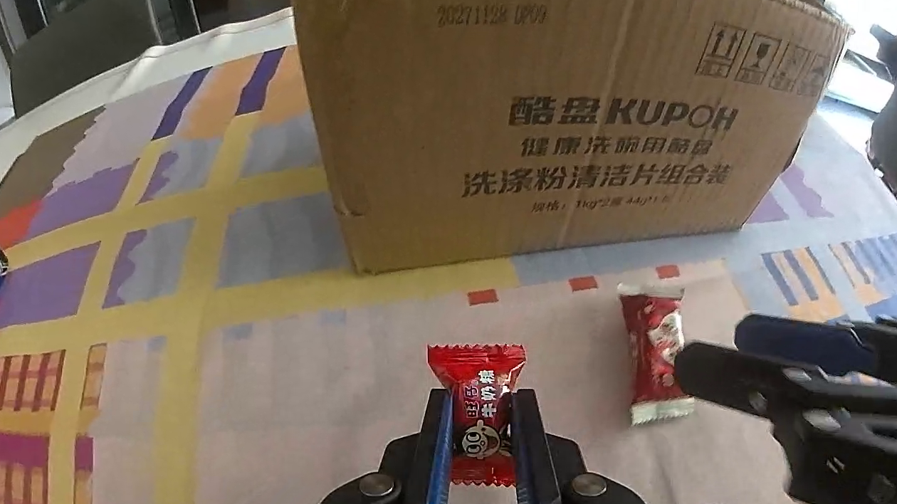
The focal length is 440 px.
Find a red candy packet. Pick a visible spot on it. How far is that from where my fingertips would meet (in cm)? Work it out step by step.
Where the fingertips would meet: at (480, 405), depth ≈ 13.1 cm
Red candy packet: at (480, 374), depth ≈ 12.5 cm
Forward = object depth - fingertip depth = 12.5 - 13.1 = -0.6 cm
Right of the fingertips ≈ 0.0 cm
Down from the fingertips ≈ -1.1 cm
Total distance = √(forward² + right² + down²) = √((-0.6)² + 0.0² + (-1.1)²) = 1.3 cm
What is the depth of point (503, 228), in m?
0.198
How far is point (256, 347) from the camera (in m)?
0.185
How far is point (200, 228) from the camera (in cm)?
22.6
